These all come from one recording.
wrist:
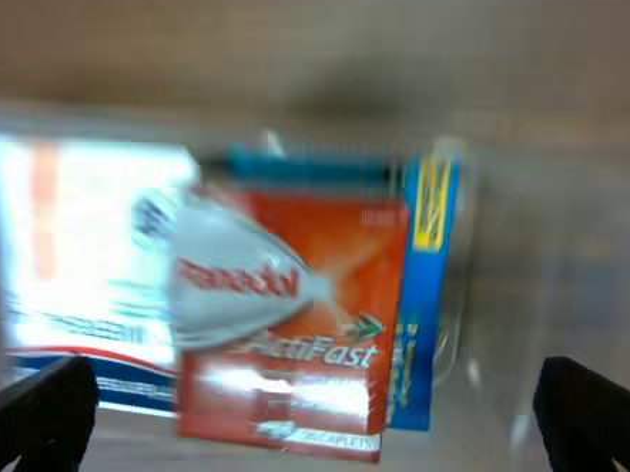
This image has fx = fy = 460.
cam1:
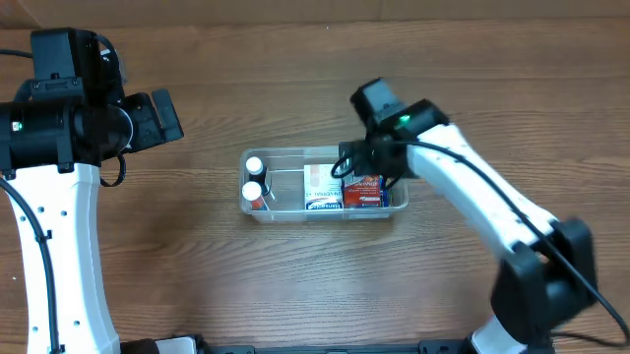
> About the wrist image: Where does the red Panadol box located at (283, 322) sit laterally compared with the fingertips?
0.8 cm to the left
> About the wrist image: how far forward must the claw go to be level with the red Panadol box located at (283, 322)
4.3 cm
